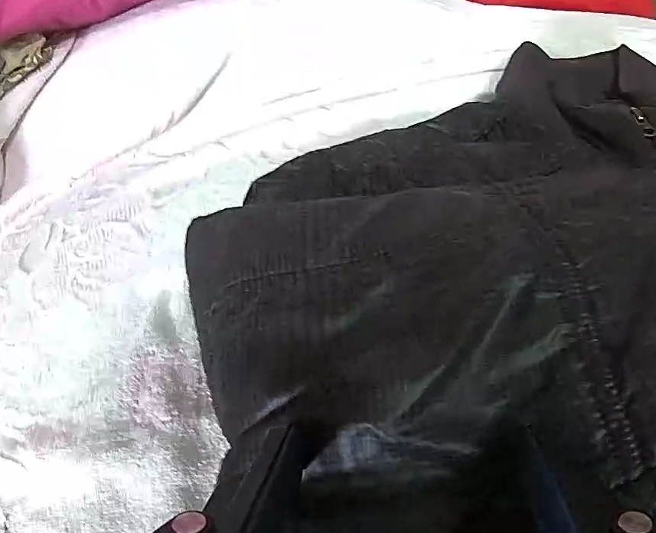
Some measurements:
Work out how far the spot at (634, 415) is from the camera's viewpoint. roughly 11.1 centimetres
Where along the depth axis is the spot at (374, 456), counting from the camera? roughly 12.2 centimetres
Determine whether the spot at (360, 322) is positioned at a distance of less than 33 centimetres from the camera. yep
What depth does the camera see the spot at (533, 304) at? roughly 14.0 centimetres
Of the spot at (612, 273) and the spot at (4, 255), which has the smaller depth? the spot at (612, 273)
How far does the spot at (213, 57) lie from the point of view of this shot? roughly 39.6 centimetres
If I drew a straight line from the spot at (4, 255) to the spot at (634, 415), how long would it be? roughly 42.3 centimetres
